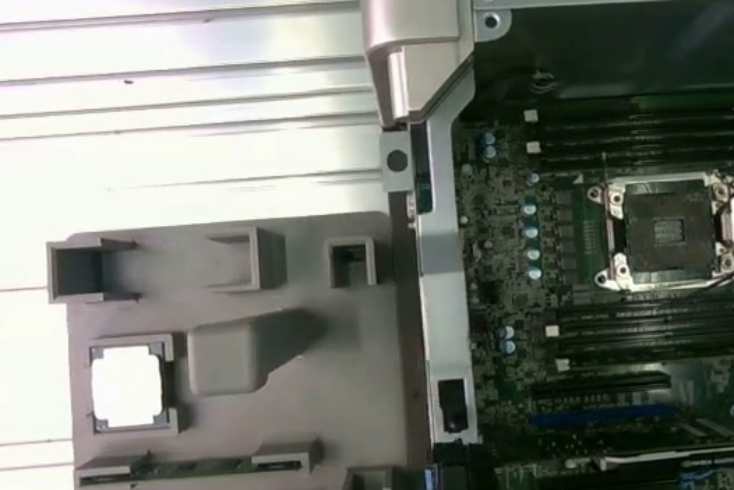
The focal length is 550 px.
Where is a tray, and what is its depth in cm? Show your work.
Position in the image: (336, 381)
Endpoints: (70, 394), (401, 364)
Span in the image = √((401 − 70)² + (394 − 364)²) = 332 px
Real span ≈ 21.9 cm
Distance from the camera = focal length × real span ÷ span in the image = 550 × 21.9 ÷ 332 = 36.3 cm
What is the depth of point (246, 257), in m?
0.37
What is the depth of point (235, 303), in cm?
36.5
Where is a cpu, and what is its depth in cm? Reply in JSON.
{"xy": [130, 384], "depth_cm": 34.8}
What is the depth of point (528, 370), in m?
0.36
